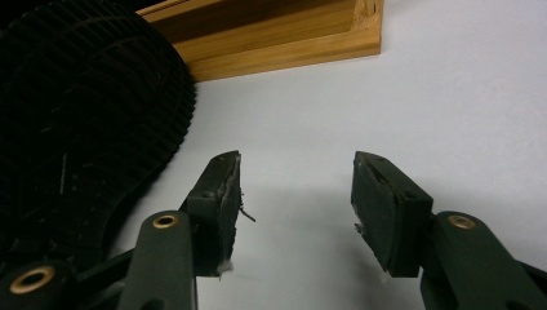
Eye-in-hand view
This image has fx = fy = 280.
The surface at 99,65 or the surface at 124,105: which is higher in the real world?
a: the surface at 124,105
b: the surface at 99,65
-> b
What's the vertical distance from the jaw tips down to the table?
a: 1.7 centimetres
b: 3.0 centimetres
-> b
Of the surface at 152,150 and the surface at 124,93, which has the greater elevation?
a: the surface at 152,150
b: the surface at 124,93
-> b
